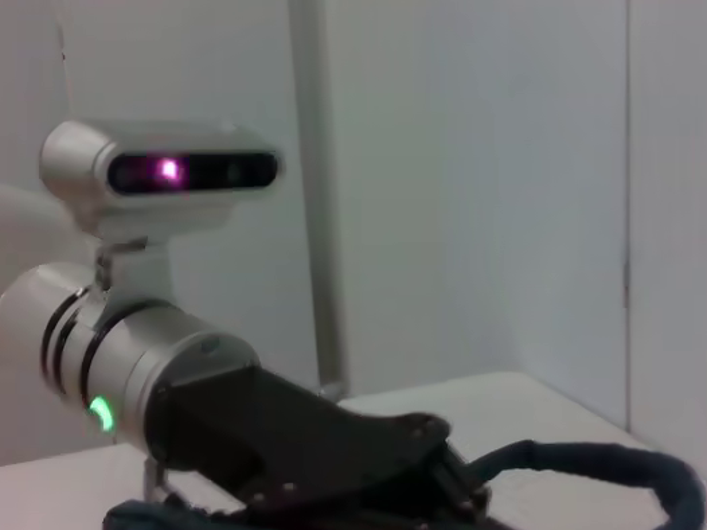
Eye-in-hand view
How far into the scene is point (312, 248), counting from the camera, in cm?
approx. 117.2 centimeters
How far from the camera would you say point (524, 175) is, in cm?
approx. 69.6 centimeters
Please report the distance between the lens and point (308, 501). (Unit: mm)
approx. 238 millimeters
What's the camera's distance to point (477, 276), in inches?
approx. 31.8 inches
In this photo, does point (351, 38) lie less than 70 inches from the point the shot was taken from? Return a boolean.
true
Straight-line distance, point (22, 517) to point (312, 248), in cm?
approx. 62.6 centimeters
